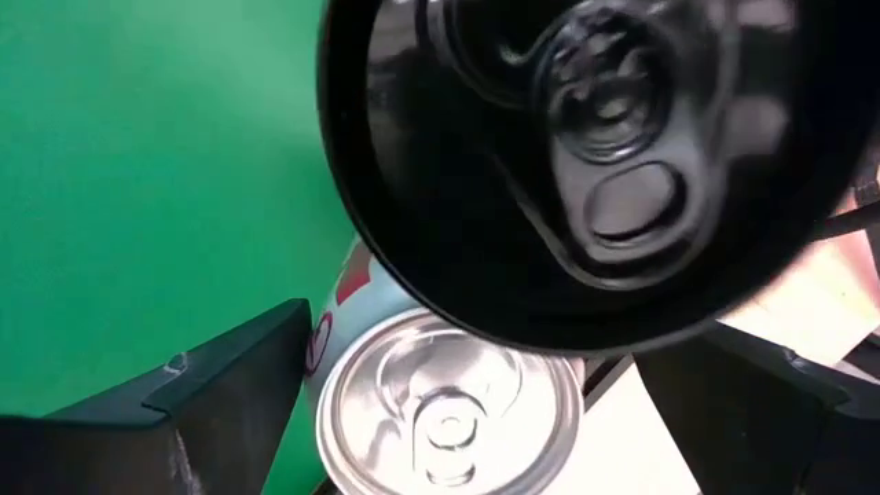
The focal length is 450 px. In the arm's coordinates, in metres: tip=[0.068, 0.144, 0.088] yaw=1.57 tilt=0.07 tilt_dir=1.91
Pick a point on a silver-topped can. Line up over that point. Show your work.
Silver-topped can: at (447, 399)
Where the gripper would land: (478, 323)
Offset right in the picture ≈ -0.009 m
Offset up in the picture ≈ -0.005 m
Picture right, in the arm's axes = (cos(yaw), sin(yaw)) = (cos(1.57), sin(1.57)) = (0.001, 1.000)
Picture up, in the arm's axes = (-sin(yaw), cos(yaw)) = (-1.000, 0.001)
Move = offset right · picture right + offset up · picture up = -0.009 · (0.001, 1.000) + (-0.005) · (-1.000, 0.001) = (0.005, -0.009) m
New position = tip + move = (0.068, 0.144) + (0.005, -0.009) = (0.073, 0.135) m
Distance to move = √(0.005² + (-0.009)²) = 0.010 m
Lined up already (within 0.02 m)? 0.010 < 0.02, so yes
